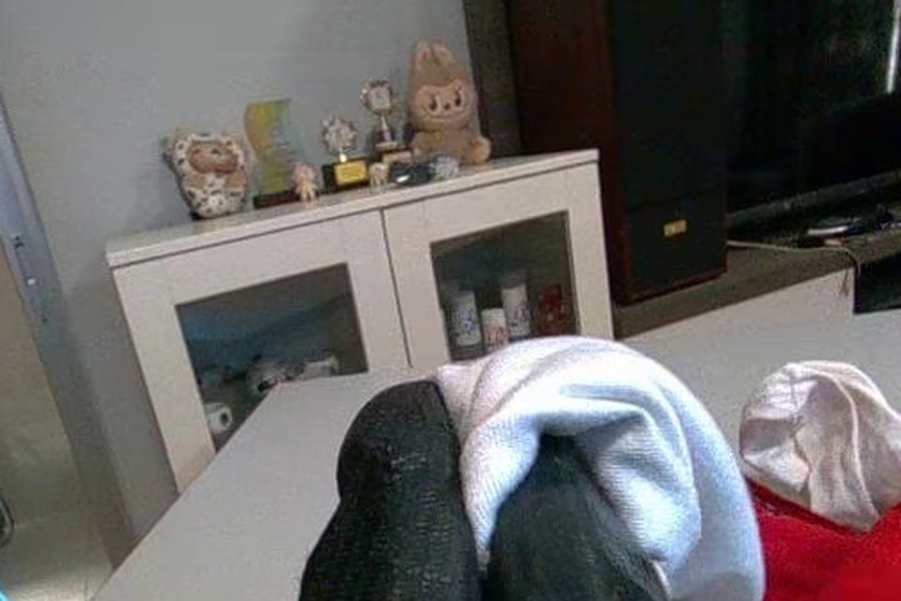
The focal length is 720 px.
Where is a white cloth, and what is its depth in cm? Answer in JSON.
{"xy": [825, 441], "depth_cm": 38.5}
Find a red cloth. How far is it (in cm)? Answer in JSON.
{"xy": [880, 584], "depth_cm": 25.6}
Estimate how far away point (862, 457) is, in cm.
36.2
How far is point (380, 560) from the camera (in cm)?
6.0
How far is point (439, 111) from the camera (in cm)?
135.0
